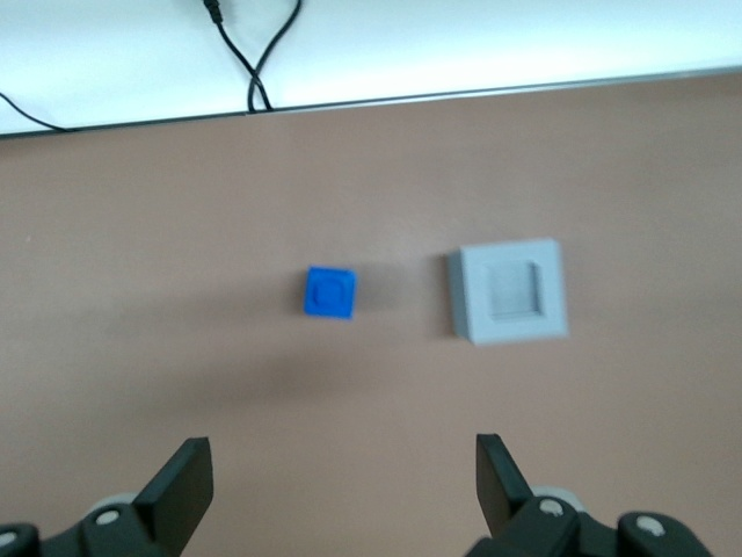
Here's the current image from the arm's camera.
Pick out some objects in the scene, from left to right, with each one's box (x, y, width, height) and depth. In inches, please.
small blue cube: [304, 267, 52, 52]; 17.4 in
light blue square box: [448, 239, 121, 106]; 17.3 in

